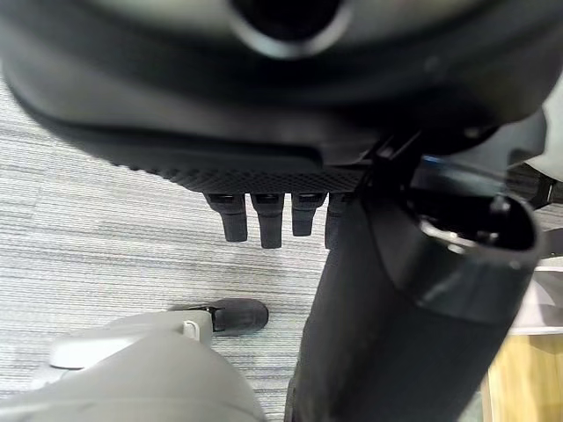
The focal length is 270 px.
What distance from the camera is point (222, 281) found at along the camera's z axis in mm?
520

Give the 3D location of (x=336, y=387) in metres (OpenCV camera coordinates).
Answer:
(0.012, 0.046, 0.074)

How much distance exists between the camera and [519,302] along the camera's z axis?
51 millimetres

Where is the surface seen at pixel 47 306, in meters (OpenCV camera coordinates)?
(-0.438, 0.149, 0.470)

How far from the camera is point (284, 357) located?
1.722 feet

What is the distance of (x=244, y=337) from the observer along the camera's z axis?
51.9cm

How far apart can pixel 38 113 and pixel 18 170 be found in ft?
2.087

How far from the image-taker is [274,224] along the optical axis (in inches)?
6.51

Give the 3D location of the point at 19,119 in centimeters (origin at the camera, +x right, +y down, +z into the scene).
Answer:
(-52.0, -19.6, 49.5)

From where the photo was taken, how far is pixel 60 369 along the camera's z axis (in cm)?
20.7

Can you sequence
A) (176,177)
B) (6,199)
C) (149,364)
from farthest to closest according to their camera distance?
(6,199), (149,364), (176,177)

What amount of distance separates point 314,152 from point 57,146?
64.3cm

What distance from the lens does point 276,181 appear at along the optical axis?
85 mm

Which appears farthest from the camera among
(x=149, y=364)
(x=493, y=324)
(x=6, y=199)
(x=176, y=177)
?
(x=6, y=199)

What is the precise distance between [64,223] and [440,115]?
0.629 metres

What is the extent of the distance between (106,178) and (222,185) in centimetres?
54.2

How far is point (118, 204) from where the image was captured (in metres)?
0.508

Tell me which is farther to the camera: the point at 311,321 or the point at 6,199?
the point at 6,199

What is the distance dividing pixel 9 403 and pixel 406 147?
0.446 feet

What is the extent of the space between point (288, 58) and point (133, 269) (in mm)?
557

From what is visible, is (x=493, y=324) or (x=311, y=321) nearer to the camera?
(x=493, y=324)

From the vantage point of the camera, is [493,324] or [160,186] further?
[160,186]

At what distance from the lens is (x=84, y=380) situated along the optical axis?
0.089 meters
